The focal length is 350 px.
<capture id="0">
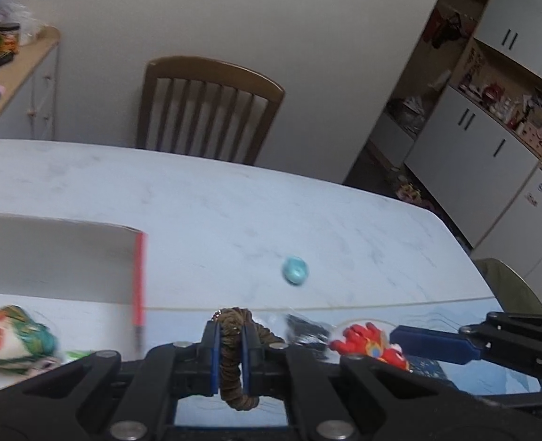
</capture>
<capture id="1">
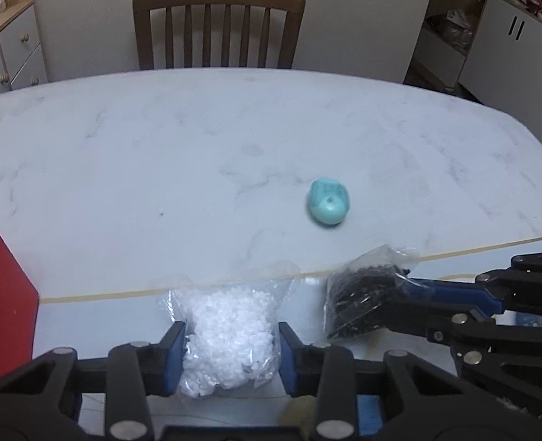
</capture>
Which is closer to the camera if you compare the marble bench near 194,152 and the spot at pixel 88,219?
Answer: the spot at pixel 88,219
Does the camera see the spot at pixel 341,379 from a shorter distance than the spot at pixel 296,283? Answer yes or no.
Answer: yes
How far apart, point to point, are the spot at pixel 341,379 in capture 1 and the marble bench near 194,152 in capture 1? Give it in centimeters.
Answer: 24.8 cm
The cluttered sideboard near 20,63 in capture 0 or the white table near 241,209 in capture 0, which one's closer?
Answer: the white table
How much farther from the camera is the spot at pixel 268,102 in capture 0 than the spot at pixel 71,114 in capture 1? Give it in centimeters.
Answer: 78.0 cm
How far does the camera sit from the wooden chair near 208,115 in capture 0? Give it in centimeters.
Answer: 113.7 cm
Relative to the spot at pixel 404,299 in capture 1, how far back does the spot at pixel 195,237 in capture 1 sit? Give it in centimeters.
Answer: 8.2 cm
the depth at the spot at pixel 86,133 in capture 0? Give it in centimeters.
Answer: 110.0 cm
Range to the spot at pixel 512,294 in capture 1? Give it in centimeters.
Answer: 13.9 cm
